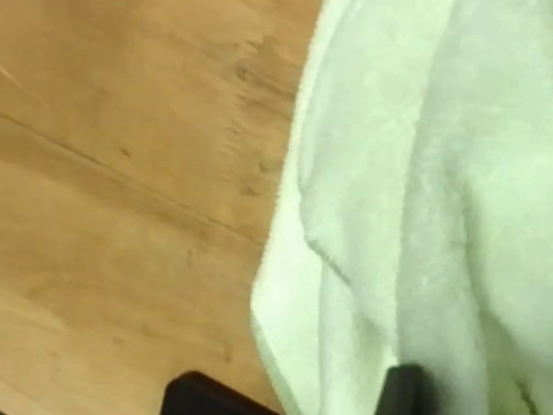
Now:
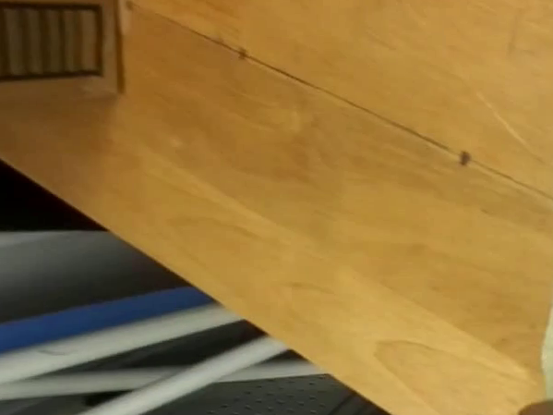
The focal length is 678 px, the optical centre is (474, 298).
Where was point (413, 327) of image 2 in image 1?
out of view
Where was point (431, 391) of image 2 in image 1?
out of view
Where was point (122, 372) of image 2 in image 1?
out of view
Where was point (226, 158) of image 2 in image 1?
out of view
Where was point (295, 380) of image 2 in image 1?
hidden
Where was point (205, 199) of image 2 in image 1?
out of view
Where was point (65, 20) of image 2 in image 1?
out of view
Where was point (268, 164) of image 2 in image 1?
out of view
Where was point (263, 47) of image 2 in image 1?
out of view
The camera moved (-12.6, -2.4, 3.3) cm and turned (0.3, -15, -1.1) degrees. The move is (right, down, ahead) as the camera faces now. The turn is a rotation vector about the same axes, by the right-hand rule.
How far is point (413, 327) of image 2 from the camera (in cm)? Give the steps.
In image 1: out of view, so can't triangulate
Depth ≈ 34.0 cm
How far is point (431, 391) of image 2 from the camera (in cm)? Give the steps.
In image 1: out of view, so can't triangulate
Depth ≈ 34.7 cm
